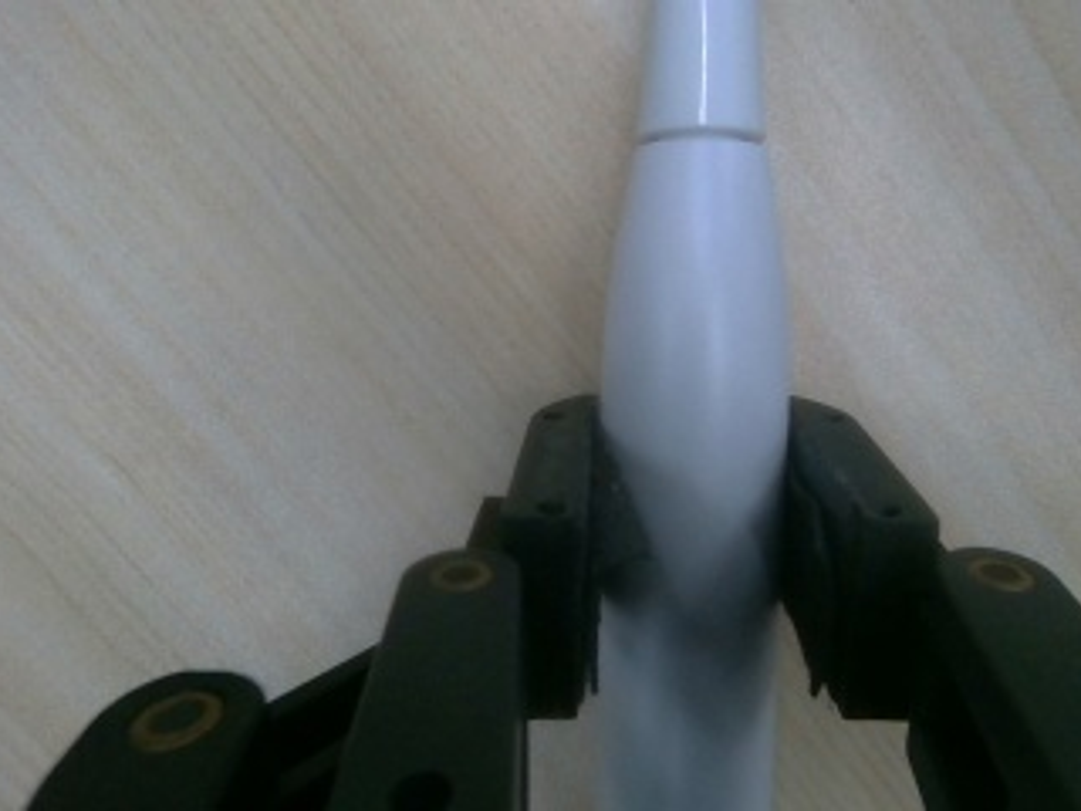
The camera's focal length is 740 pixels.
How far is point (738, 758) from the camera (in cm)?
8.6
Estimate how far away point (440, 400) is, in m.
0.11
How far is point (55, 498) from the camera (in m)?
0.12
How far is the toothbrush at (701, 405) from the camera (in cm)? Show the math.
Actual span: about 2.1 cm
Edges: (602, 404), (784, 406)
Span in the image = sqrt((784 - 602)^2 + (406 - 404)^2) = 182 px
Depth = focal length * actual span / span in the image = 740 * 2.1 / 182 = 8.5 cm
